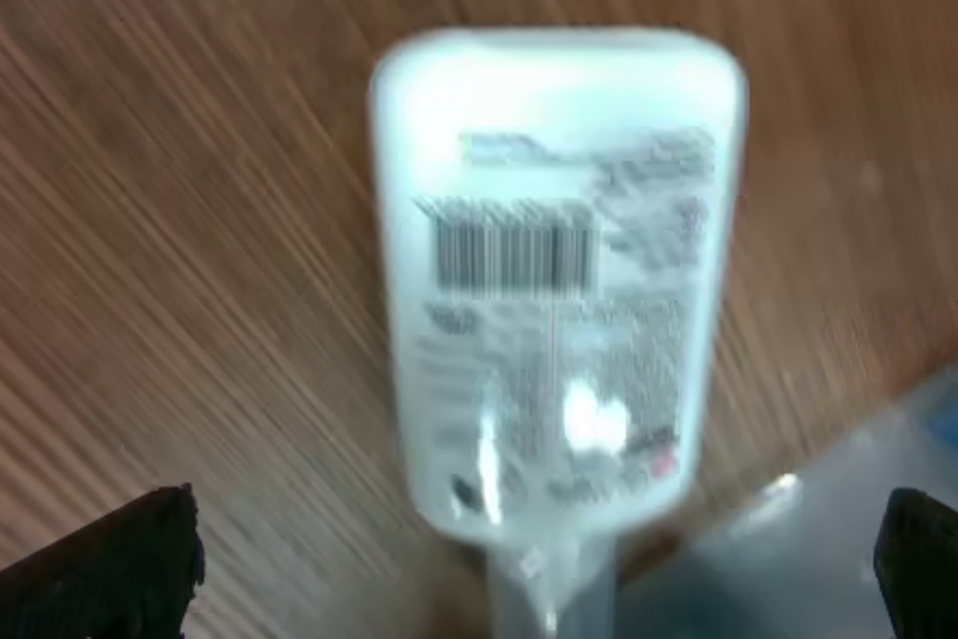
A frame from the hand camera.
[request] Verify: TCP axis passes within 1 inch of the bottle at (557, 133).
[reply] nope
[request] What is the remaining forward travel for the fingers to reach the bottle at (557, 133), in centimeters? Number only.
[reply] 3.5
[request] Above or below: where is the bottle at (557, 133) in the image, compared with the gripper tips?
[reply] above
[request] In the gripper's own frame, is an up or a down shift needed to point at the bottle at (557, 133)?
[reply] up
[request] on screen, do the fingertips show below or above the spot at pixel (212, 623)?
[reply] above
